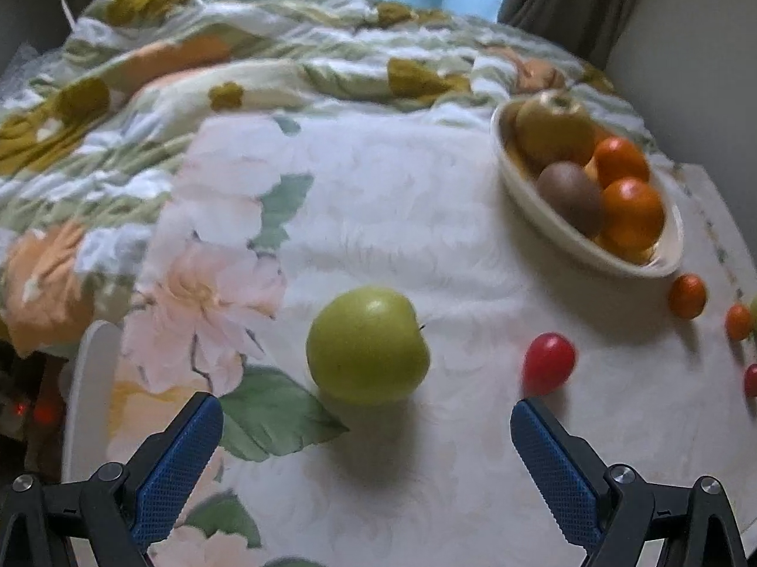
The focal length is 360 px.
<question>Suppose the frame gets spun around a half turn. Would the red tomato located at [548, 361] then be to the left or right of the green apple?</question>
<answer>left</answer>
<question>Suppose a hand passes sideways just in front of the lens, blocking the green apple earlier than the red tomato located at [548, 361]. From which side, left or right, did it enter?</question>
<answer>left</answer>
